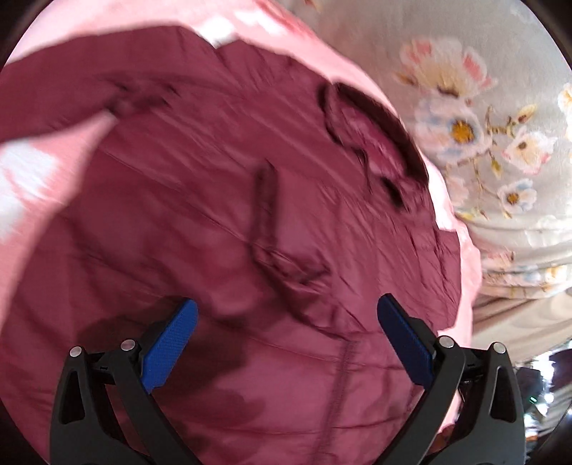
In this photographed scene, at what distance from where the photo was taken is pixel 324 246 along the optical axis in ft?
0.606

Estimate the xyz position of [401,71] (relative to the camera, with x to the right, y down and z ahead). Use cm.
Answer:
(24.6, -34.1, 32.7)

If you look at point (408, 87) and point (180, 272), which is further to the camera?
point (408, 87)

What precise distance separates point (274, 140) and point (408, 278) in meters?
0.243

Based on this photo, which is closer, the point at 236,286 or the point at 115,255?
the point at 115,255

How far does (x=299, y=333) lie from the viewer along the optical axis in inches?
5.68

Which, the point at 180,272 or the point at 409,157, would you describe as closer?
the point at 180,272

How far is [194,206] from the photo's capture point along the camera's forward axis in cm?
13.1

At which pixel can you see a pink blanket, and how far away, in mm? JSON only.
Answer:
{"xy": [466, 258], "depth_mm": 583}

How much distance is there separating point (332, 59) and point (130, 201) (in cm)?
44.0

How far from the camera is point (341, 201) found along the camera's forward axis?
0.714 ft

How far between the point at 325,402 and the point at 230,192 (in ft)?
0.588

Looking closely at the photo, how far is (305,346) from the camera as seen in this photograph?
0.143 m

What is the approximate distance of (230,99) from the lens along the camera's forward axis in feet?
0.580

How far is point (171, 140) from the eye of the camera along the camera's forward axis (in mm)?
132

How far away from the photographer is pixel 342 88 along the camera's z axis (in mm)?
269

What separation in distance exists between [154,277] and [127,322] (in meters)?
0.031

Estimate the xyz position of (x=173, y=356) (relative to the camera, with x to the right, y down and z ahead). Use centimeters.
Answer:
(-4.9, 5.5, 7.6)
